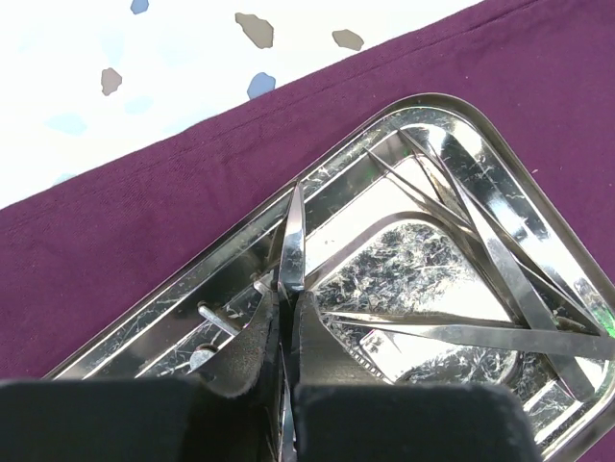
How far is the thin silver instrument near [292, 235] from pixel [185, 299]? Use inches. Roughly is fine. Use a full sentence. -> The 3D distance between the thin silver instrument near [292, 235] and pixel [185, 299] comes to 2 inches.
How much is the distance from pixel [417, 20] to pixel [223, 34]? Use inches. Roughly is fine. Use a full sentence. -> The distance of pixel [417, 20] from pixel [223, 34] is about 3 inches.
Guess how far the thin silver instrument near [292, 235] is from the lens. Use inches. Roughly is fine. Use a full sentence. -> The depth of the thin silver instrument near [292, 235] is 6 inches.
